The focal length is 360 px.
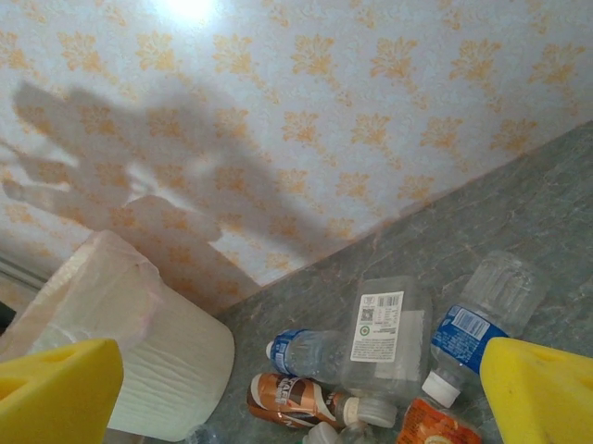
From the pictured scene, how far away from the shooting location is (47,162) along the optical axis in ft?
1.819

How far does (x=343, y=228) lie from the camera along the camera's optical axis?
614 millimetres

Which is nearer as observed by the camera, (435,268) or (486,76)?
(486,76)

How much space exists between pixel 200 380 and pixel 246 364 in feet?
0.256

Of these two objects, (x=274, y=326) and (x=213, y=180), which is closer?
(x=213, y=180)

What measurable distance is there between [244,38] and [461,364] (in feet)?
1.359

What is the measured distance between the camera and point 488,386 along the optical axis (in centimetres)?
9.1

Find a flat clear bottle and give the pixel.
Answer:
(384,333)

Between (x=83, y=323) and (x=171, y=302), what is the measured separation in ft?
0.525

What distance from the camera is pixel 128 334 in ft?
1.618

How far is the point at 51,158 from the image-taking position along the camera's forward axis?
1.804 feet

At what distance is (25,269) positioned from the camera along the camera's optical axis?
723mm

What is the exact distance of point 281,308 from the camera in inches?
25.56

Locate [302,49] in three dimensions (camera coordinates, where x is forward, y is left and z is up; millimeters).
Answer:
(421, -3, 198)

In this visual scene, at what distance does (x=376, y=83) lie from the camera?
44.4 centimetres

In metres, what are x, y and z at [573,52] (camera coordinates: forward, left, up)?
(0.406, -0.308, 0.189)

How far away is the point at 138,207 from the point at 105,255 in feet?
0.408

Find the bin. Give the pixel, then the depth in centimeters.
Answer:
[139,370], 51.8 centimeters

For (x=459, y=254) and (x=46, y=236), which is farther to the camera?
(x=46, y=236)
